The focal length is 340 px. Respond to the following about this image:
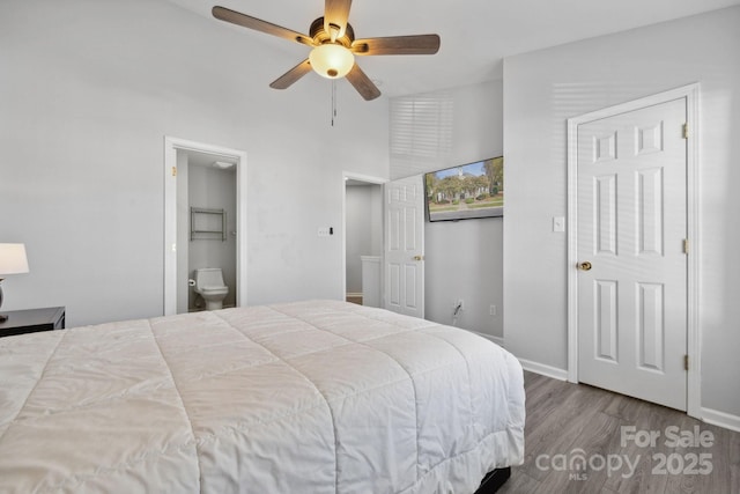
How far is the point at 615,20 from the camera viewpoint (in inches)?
97.5

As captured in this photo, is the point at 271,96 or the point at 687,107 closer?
the point at 687,107

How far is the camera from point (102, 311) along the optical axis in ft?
8.25

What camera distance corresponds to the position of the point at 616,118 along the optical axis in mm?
2582

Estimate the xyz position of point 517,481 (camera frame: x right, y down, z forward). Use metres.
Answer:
(0.69, 1.10, 1.59)

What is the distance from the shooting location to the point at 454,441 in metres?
1.20

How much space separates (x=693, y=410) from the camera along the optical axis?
2227 mm

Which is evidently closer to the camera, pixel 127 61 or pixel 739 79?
pixel 739 79

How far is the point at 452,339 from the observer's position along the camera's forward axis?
4.57 ft

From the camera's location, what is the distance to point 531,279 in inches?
120

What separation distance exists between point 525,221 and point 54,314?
11.7 feet

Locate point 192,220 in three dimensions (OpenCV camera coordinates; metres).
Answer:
(-2.69, -0.40, 5.14)

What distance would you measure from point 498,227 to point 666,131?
1558 mm

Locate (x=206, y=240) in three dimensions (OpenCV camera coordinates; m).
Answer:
(-2.55, -0.11, 5.29)

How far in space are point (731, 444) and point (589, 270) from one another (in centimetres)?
126

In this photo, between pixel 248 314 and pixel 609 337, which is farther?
pixel 609 337

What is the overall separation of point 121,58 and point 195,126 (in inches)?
25.9

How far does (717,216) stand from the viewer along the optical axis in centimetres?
218

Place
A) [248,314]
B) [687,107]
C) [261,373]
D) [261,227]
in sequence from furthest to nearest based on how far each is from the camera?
[261,227] > [687,107] > [248,314] > [261,373]

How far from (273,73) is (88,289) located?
2521 mm

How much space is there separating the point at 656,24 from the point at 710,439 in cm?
275

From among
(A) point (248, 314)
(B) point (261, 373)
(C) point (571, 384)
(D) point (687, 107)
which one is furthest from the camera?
(C) point (571, 384)

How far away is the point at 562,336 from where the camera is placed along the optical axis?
9.38 feet
